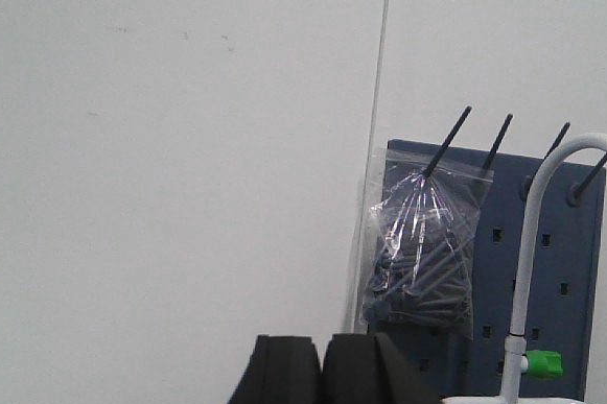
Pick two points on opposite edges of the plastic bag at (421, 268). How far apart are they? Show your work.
Physical size ~ 23.3 cm
Edges: (414, 323), (434, 171)
Size in the image = sqrt((434 - 414)**2 + (323 - 171)**2) = 153 px
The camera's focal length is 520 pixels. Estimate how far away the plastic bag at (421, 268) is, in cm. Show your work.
Depth = focal length * physical size / size in the image = 520 * 23.3 / 153 = 79.2 cm
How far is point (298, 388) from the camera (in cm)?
9.1
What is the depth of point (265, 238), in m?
0.776
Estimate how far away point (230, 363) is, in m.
0.775
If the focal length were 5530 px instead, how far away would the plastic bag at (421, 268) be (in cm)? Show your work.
Depth = focal length * physical size / size in the image = 5530 * 23.3 / 153 = 842.2 cm
